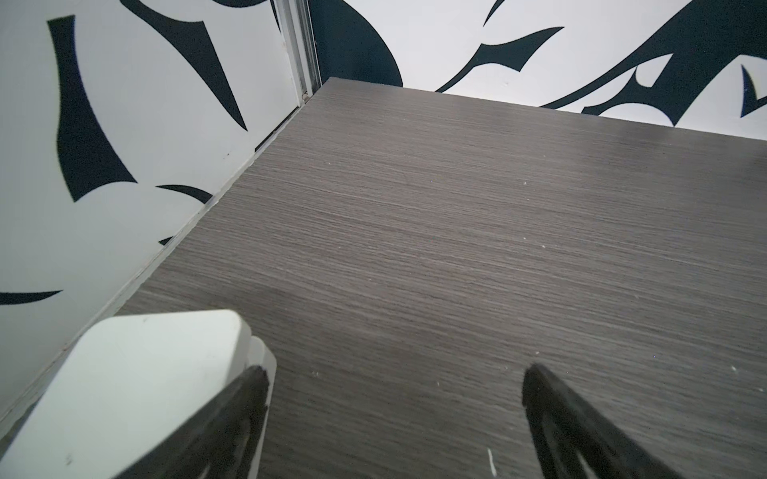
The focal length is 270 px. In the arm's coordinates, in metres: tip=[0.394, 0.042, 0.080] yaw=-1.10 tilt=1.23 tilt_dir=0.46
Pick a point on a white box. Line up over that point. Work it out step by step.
White box: at (137, 385)
Where the gripper would land: (388, 423)
Gap right in the image ≈ -0.097 m
Gap up in the image ≈ 0.002 m
Image right, in the arm's axes = (cos(yaw), sin(yaw)) = (cos(-1.10), sin(-1.10)) = (0.454, -0.891)
Image up, in the arm's axes = (-sin(yaw), cos(yaw)) = (0.891, 0.454)
Move = gap right · image right + gap up · image up = -0.097 · (0.454, -0.891) + 0.002 · (0.891, 0.454) = (-0.042, 0.087) m
Target = tip + move = (0.394, 0.042) + (-0.042, 0.087) = (0.352, 0.129) m
Length of the move = √((-0.042)² + 0.087²) = 0.097 m
Lined up already (within 0.02 m)? 0.097 ≥ 0.02, so no
